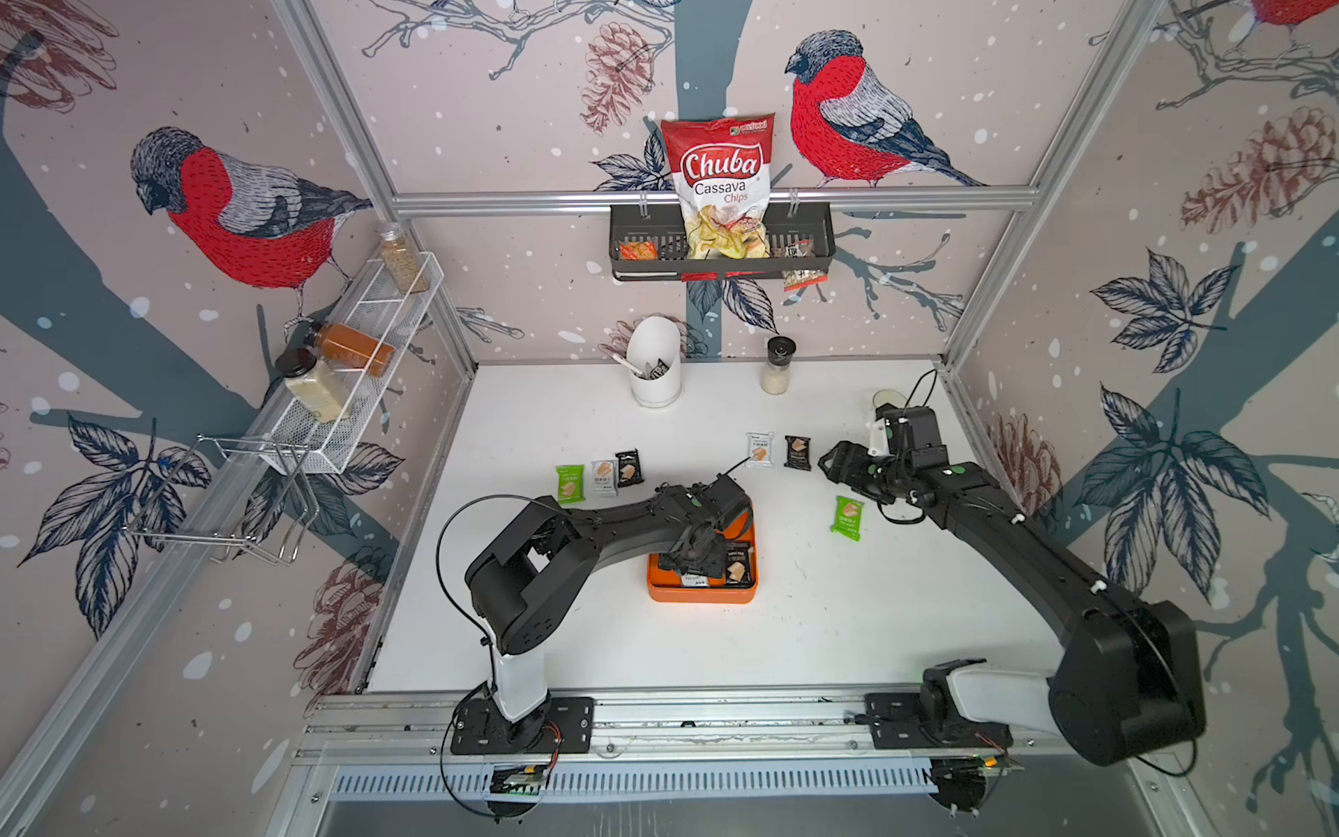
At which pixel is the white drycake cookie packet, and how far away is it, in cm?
(761, 443), 106.1 cm
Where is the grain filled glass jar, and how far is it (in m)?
(411, 277), 0.864 m
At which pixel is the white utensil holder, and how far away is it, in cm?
(654, 344), 109.2 cm
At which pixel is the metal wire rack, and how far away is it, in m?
(235, 495), 0.594 m
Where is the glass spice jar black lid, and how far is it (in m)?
(776, 376), 1.135 m
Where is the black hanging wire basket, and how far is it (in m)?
(646, 240), 0.941 m
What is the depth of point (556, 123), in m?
0.87
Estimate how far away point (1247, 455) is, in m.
0.62
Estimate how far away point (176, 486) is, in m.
0.58
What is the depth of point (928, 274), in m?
1.12
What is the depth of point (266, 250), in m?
0.69
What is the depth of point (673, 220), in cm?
91.3
